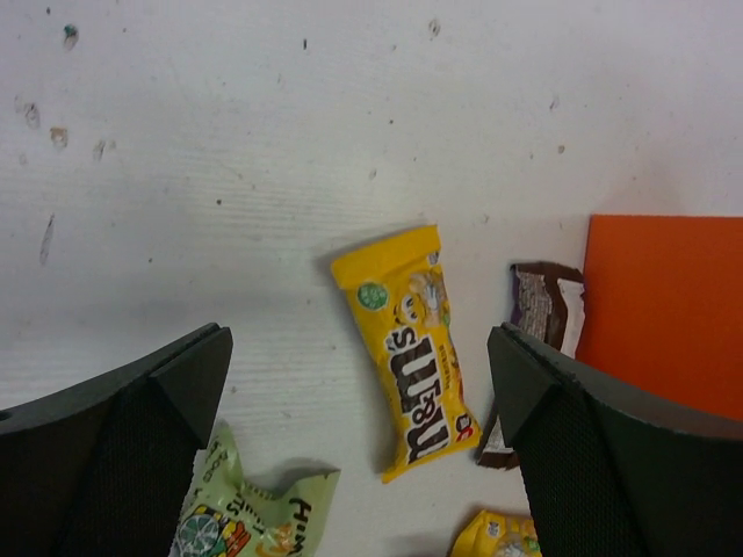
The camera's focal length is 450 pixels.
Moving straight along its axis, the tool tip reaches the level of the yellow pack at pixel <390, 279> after 0.07 m.
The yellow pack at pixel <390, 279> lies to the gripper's right.
